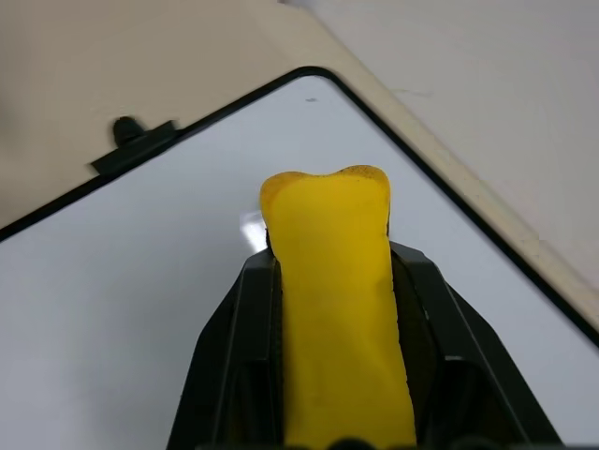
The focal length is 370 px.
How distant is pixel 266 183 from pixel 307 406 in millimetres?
54

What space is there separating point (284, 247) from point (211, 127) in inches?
2.68

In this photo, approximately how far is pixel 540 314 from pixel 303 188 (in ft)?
0.256

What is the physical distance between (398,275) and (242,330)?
0.039 meters

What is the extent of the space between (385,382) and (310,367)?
0.015m

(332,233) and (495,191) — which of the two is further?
(495,191)

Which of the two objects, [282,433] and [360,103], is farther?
[360,103]

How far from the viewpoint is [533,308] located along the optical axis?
106 mm

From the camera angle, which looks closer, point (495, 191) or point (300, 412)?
point (300, 412)

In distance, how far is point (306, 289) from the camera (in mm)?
83

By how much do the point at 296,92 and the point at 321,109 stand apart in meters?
0.013

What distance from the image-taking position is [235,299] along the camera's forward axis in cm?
7.7

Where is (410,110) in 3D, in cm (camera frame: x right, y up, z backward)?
(5.2, 5.1, -16.4)

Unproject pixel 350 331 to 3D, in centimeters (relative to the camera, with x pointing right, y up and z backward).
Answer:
(1.2, -2.2, -7.8)

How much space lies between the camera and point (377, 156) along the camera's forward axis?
12.7 cm

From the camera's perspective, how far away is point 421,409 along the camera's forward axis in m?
0.068

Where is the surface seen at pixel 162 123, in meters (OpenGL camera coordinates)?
(-0.051, 0.039, -0.143)

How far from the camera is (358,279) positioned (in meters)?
0.083

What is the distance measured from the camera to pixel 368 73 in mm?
176

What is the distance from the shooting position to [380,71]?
0.580 feet

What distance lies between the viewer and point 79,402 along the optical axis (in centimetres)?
10.1
